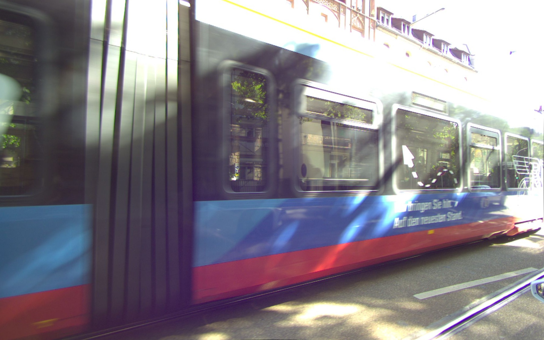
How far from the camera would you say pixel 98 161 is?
6.75 ft

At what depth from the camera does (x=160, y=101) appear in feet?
7.47

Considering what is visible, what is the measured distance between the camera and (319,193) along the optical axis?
322 centimetres

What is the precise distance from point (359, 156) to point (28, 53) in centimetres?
691

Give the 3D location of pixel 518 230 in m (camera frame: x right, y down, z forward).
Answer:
(6.86, 1.56, 7.81)

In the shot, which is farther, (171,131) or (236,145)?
(236,145)

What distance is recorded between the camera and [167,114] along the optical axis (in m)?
2.40

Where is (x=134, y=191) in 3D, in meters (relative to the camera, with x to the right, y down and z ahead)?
(-1.07, 0.14, 2.14)

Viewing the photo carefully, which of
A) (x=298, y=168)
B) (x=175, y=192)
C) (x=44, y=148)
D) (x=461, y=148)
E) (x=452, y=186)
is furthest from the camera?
(x=461, y=148)

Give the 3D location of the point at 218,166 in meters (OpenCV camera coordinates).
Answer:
(-0.55, -0.06, 2.76)

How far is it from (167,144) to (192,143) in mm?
328

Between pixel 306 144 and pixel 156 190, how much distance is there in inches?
64.7

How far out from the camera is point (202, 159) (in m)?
2.68

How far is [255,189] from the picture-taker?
2.91 meters

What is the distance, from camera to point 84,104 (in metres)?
1.99

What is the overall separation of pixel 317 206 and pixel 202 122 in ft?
5.04

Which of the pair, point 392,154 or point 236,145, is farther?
point 392,154

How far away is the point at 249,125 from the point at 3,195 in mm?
1948

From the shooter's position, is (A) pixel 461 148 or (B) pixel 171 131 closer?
(B) pixel 171 131

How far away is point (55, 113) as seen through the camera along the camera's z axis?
6.35 ft

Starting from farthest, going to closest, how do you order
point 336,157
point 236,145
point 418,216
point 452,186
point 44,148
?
point 452,186 → point 418,216 → point 336,157 → point 236,145 → point 44,148

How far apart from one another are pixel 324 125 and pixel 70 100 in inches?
97.3

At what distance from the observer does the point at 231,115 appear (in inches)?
111
